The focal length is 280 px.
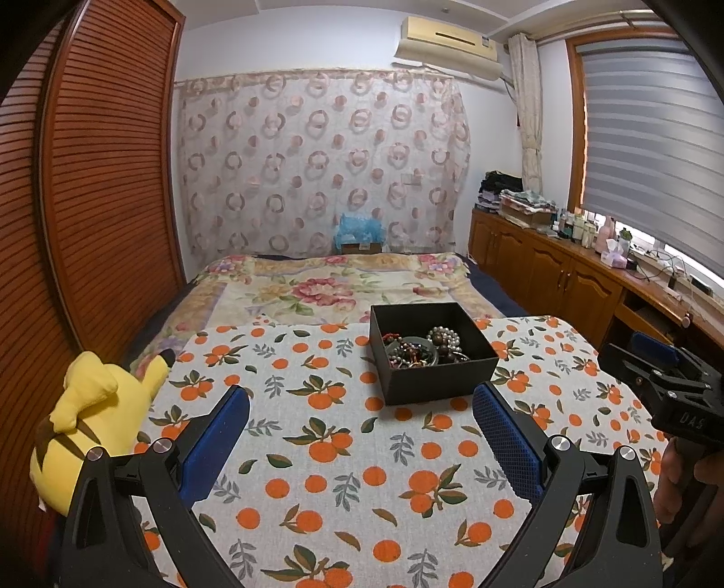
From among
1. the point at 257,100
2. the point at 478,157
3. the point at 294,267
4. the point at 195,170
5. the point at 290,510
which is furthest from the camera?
the point at 478,157

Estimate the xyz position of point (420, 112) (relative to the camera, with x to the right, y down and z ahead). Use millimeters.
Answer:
(453, -1517, 1742)

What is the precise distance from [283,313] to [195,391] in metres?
0.731

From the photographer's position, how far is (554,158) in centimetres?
153.1

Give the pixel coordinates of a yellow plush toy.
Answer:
[91, 420]

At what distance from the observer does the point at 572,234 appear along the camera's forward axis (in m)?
1.443

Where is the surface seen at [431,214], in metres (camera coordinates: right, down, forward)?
(0.565, -0.759, 2.123)

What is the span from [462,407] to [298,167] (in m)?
2.030

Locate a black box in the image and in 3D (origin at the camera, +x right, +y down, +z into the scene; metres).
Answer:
(432,351), at (0.087, 0.054, 0.334)

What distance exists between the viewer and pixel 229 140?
163.8 centimetres

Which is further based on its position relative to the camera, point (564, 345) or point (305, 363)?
point (564, 345)

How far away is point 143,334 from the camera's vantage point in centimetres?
72.7

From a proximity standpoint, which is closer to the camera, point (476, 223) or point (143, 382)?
point (143, 382)

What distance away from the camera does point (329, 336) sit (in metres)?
0.404

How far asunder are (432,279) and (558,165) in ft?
4.896

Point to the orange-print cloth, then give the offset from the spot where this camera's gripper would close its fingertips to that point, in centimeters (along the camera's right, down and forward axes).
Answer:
(344, 457), offset (-1.6, 10.7, 10.6)

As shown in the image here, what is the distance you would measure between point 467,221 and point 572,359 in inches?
84.04

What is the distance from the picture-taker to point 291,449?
0.240 metres

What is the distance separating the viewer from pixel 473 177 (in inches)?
80.44

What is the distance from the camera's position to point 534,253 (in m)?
1.512
